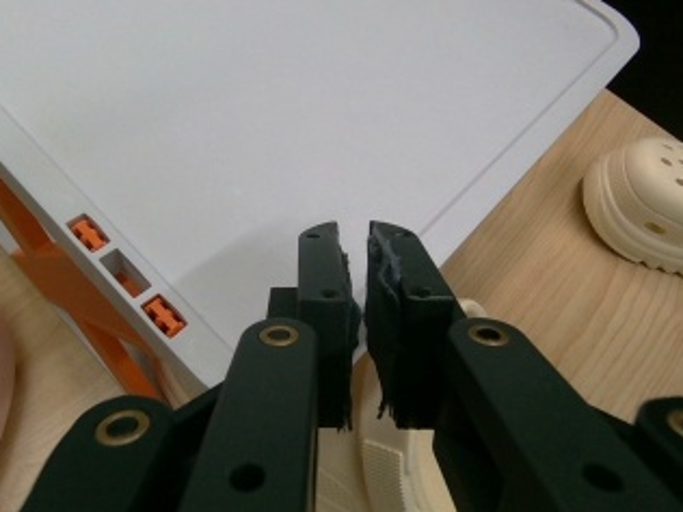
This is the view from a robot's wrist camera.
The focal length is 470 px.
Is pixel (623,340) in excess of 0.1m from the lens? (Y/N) Y
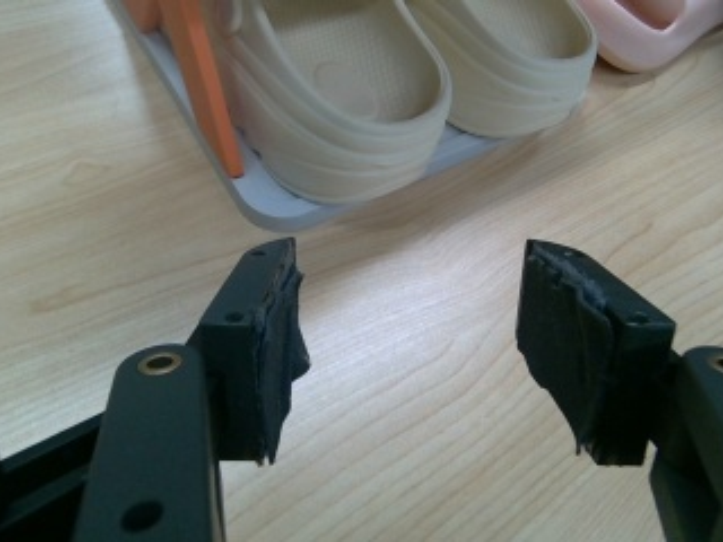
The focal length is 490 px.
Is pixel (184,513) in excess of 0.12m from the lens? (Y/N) N
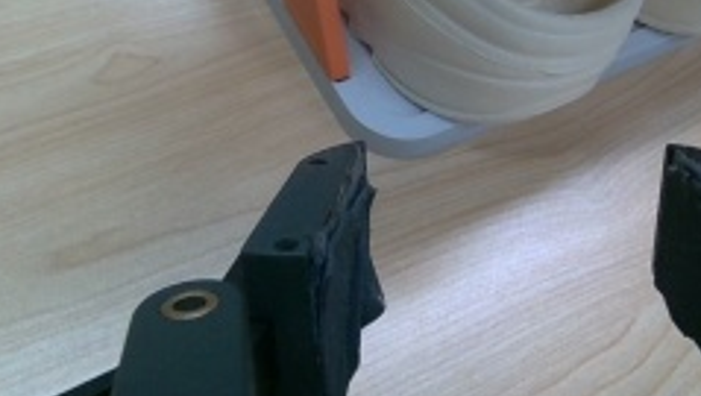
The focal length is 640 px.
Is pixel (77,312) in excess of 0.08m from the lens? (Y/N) Y
